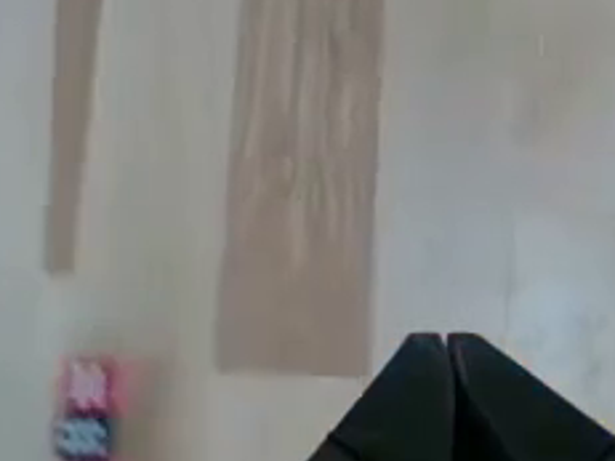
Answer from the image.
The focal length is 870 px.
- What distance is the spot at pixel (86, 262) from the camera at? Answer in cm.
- 27 cm
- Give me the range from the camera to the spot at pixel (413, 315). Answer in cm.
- 27 cm
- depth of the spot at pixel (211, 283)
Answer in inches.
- 10 in
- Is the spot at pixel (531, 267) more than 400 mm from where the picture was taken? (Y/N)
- N
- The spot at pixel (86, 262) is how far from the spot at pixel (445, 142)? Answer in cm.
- 12 cm
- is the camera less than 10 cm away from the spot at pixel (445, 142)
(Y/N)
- N
